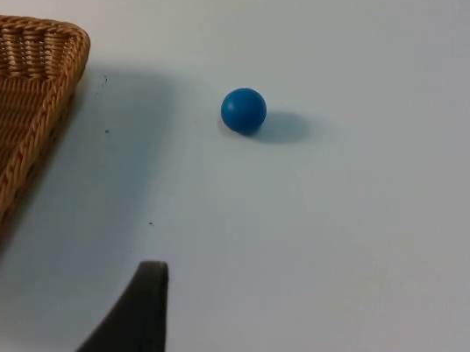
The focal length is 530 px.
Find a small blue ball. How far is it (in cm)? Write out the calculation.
Position in the image: (244, 109)
Endpoints: (223, 100), (264, 120)
Size in the image = sqrt((264 - 223)^2 + (120 - 100)^2) = 46 px
Physical size: about 4.4 cm
Distance from the camera = focal length * physical size / size in the image = 530 * 4.4 / 46 = 50.7 cm
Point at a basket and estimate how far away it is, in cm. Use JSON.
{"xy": [6, 31], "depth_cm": 55.7}
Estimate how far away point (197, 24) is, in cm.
66.2
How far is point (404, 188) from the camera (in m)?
0.482
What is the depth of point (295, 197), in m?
0.482
